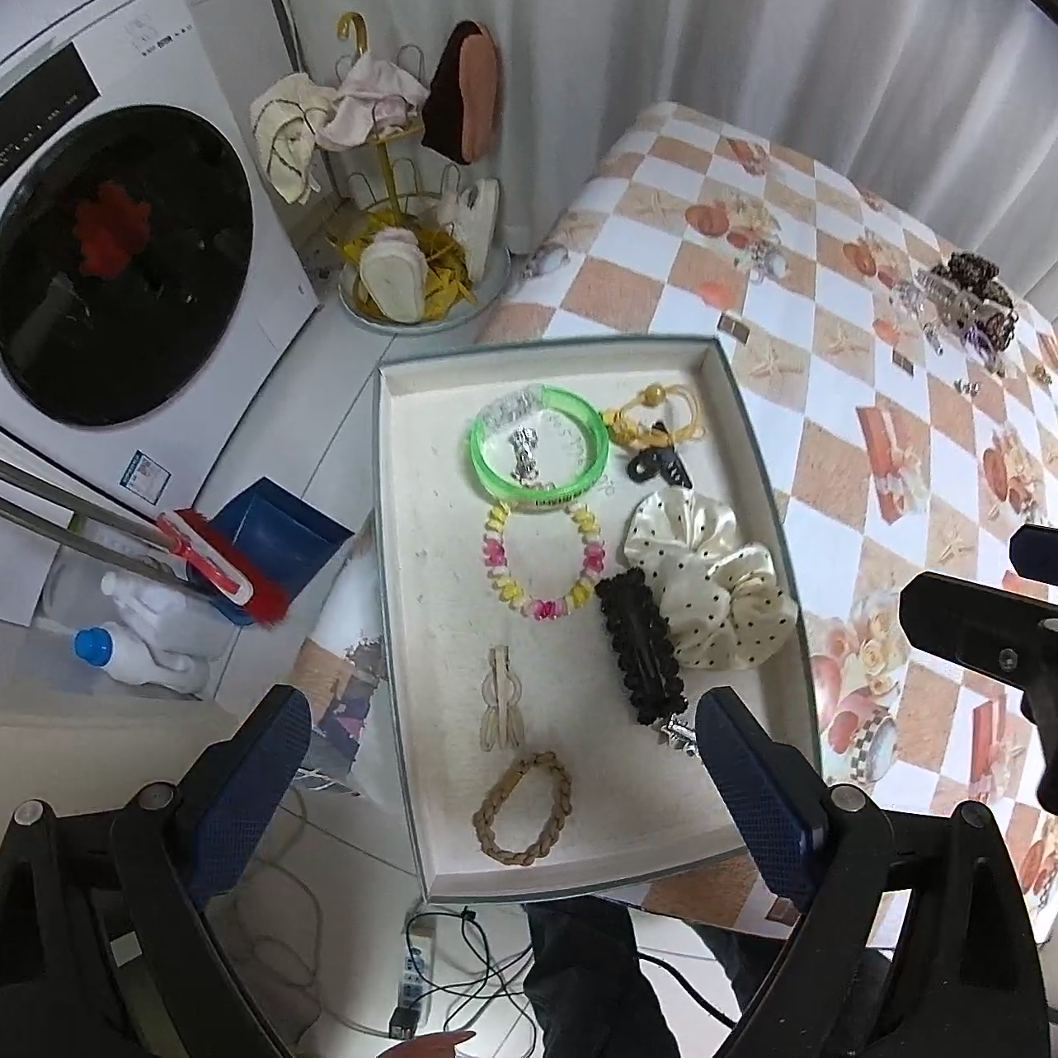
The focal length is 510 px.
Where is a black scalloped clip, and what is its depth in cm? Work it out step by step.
Location: (641, 655)
Opposite edges: (616, 656), (668, 638)
Span in the image = sqrt((668 - 616)^2 + (656 - 638)^2) = 55 px
Actual span: about 2.8 cm
Distance from the camera = focal length * actual span / span in the image = 510 * 2.8 / 55 = 26.0 cm
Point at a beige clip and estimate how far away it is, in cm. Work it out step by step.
Location: (501, 708)
Opposite edges: (497, 645), (503, 749)
Span in the image = sqrt((503 - 497)^2 + (749 - 645)^2) = 104 px
Actual span: about 5.5 cm
Distance from the camera = focal length * actual span / span in the image = 510 * 5.5 / 104 = 27.0 cm
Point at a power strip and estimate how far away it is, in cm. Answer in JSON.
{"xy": [415, 968], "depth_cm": 63.4}
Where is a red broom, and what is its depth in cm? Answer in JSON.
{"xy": [211, 557], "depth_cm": 68.5}
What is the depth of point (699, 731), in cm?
10.9
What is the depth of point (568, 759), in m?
0.245
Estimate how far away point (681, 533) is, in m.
0.261
